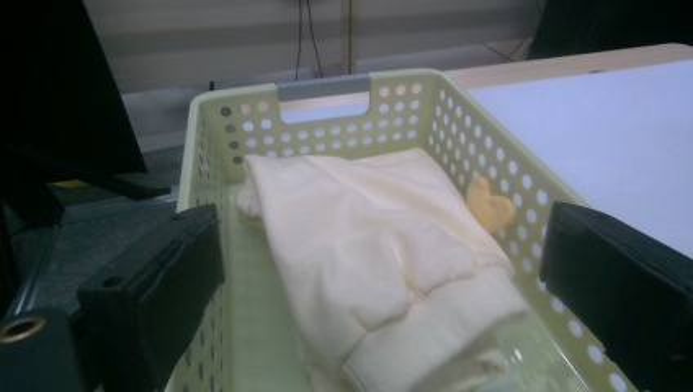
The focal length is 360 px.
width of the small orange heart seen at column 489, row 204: 2cm
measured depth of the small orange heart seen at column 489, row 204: 24cm
